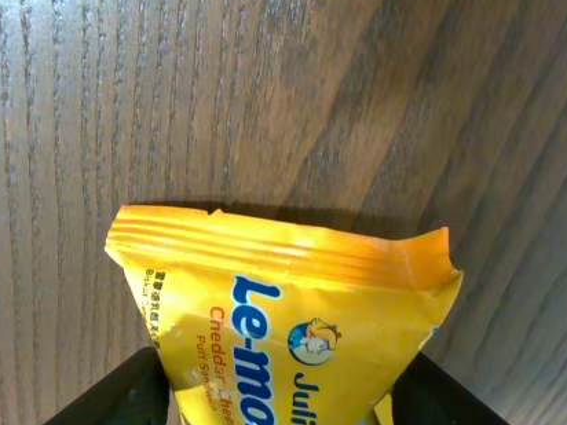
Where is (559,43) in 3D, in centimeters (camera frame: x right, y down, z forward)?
(5.3, -3.3, 8.6)

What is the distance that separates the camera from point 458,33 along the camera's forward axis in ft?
0.274

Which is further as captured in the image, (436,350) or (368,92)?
(436,350)

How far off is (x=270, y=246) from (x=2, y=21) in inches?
2.40

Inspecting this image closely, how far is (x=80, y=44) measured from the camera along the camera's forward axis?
78 mm

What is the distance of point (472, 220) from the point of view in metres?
0.103

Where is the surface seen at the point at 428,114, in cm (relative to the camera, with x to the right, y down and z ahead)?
(2.9, -2.0, 9.0)

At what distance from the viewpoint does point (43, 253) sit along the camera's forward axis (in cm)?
9.7

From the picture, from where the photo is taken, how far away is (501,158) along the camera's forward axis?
0.096 meters

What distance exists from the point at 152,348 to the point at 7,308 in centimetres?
4.0

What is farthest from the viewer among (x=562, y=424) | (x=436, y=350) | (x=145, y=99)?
(x=562, y=424)

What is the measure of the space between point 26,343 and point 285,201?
73 mm

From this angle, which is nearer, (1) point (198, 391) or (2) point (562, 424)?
(1) point (198, 391)

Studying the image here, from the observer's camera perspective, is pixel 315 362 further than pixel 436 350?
No

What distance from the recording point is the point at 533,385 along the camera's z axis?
13.2cm

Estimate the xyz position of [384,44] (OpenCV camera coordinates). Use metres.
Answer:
(0.019, -0.031, 0.083)

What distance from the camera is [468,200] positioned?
0.328ft

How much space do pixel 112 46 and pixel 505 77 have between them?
75 millimetres

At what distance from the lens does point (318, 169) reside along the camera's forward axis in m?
0.094

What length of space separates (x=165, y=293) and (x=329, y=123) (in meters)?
0.045

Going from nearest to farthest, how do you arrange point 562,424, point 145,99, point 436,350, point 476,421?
point 476,421 < point 145,99 < point 436,350 < point 562,424

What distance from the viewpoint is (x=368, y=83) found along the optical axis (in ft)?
0.283

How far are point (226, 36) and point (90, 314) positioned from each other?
71 mm
